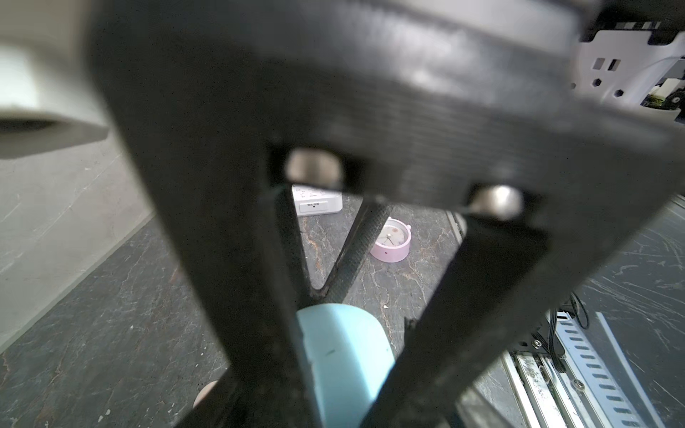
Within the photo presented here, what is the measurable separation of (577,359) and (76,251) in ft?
2.801

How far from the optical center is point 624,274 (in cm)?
42.6

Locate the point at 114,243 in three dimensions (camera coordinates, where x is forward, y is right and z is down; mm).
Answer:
(535, -509, 82)

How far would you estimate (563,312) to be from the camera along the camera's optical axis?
0.374 meters

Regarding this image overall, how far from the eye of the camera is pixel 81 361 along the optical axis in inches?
13.12

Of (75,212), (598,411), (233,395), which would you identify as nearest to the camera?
(233,395)

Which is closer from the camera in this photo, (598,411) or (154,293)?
(598,411)

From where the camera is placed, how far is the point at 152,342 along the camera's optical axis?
1.155 ft

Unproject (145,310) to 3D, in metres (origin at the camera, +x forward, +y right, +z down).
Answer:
(0.393, -0.324, 0.163)

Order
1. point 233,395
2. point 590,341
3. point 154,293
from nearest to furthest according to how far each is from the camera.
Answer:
1. point 233,395
2. point 590,341
3. point 154,293

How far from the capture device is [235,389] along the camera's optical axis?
2.47 inches

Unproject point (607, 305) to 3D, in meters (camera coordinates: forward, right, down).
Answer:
(0.382, 0.424, 0.152)

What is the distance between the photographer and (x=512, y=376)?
309mm

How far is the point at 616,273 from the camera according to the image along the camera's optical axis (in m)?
0.430

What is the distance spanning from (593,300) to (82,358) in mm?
778

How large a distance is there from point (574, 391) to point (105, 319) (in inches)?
26.49

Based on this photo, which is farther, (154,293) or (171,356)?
(154,293)

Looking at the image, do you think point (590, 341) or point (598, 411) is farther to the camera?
point (590, 341)

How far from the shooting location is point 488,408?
61 mm

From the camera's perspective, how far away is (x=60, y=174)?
0.440 m

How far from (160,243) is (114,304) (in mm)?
136

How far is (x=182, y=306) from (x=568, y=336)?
1.955 ft

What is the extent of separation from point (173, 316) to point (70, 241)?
0.277 metres
